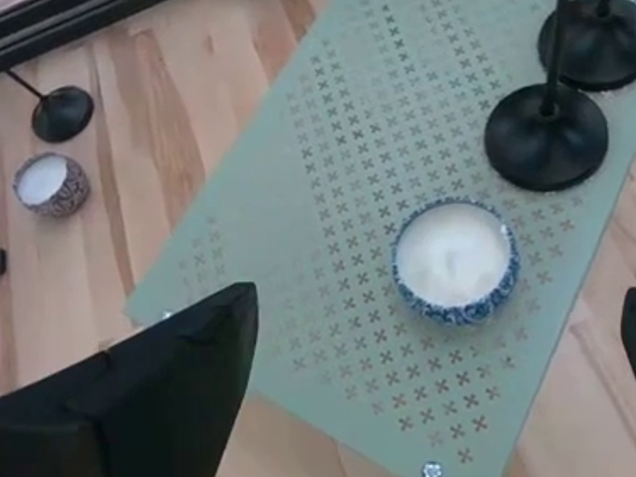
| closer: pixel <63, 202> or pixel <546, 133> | Pixel <546, 133> |
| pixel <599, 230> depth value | 27.3 centimeters |
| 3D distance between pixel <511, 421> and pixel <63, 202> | 47.6 centimeters |
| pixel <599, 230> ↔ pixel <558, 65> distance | 9.1 centimeters |
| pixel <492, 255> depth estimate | 25.6 centimeters |
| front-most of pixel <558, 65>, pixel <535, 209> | Pixel <558, 65> |
